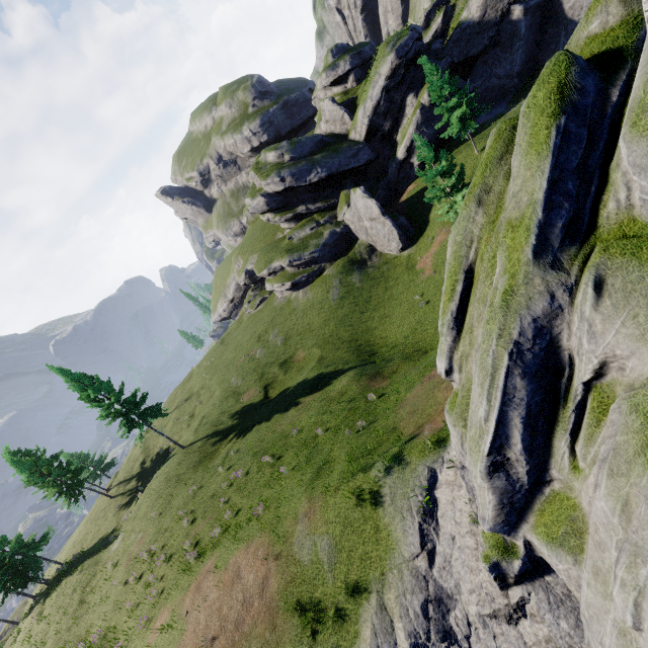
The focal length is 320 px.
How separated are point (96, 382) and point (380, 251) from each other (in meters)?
34.8

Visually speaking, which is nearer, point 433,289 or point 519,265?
point 519,265

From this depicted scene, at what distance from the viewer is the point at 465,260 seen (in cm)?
865

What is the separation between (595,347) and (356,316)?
30454 millimetres

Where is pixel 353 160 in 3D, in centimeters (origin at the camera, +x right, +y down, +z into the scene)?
(377, -2064, 4091)

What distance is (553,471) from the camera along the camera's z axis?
765cm

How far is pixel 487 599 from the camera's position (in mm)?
9750

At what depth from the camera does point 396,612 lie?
447 inches

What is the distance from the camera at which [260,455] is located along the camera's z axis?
26266 mm

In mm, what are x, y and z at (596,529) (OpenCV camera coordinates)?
(5468, 4108, 6492)

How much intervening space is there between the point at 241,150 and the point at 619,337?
69.3m

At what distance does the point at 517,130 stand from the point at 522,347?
4.90 m

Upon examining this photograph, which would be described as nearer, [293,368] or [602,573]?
[602,573]

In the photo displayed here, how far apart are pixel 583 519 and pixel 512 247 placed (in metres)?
6.31

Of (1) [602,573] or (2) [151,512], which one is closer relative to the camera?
(1) [602,573]

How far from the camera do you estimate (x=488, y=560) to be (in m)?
9.07

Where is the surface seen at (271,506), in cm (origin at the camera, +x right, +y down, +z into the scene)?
(-300, 1052, 1866)

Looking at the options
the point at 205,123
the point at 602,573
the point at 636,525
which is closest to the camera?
the point at 636,525

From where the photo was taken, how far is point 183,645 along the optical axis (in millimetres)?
15914

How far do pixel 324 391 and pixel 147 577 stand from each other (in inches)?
735

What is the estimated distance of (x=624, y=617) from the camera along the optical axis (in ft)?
18.1

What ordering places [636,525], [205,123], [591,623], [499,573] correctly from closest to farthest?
[636,525]
[591,623]
[499,573]
[205,123]

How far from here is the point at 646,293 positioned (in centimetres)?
561
